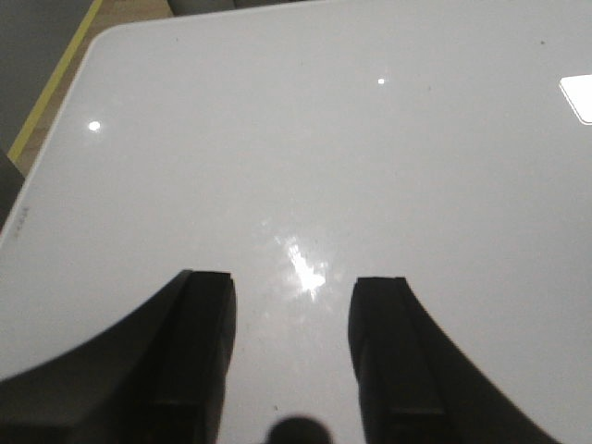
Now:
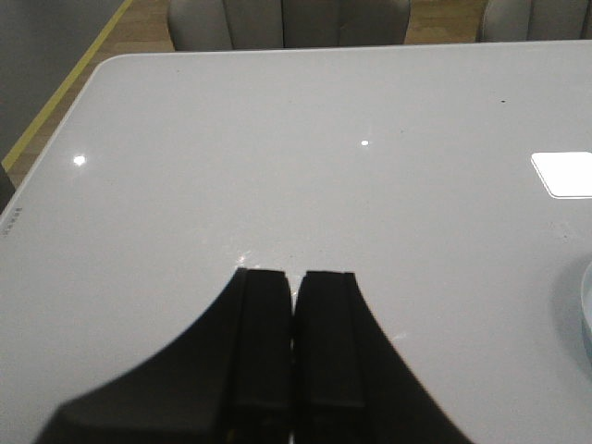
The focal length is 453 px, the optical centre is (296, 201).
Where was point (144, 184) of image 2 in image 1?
[154, 166]
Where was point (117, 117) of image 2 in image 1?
[119, 95]
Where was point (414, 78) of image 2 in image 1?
[434, 15]
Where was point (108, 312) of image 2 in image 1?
hidden
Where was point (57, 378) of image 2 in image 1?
hidden
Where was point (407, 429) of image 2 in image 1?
on the gripper
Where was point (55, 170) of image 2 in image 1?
[62, 159]
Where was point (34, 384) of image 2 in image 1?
hidden
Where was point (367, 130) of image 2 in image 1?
[386, 82]
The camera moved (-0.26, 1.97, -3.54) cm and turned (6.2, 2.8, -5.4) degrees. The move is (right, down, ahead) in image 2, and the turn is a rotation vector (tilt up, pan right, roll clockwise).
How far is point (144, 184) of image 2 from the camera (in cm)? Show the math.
Match in image 1: (154, 166)
Lens distortion: small
Without the rotation = (154, 166) rotated by (-6.2, -2.8, 5.4) degrees = (132, 200)
Shift in y = 200 - 184 = 16 px
Pixels from centre = 200 - 201 = -1 px
Depth = (focal length * move down - pixels from centre * move ahead) / shift = (453 * 1.97 - (-1) * (-3.54)) / 16 = (892.41 - 3.54) / 16 = 888.87 / 16 = 55.6 cm
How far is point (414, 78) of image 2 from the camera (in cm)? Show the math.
Match in image 1: (434, 15)
Lens distortion: small
Without the rotation = (434, 15) rotated by (-6.2, -2.8, 5.4) degrees = (419, 84)
Shift in y = 84 - 78 = 6 px, too small to triangulate
Depth ~ 70.7 cm
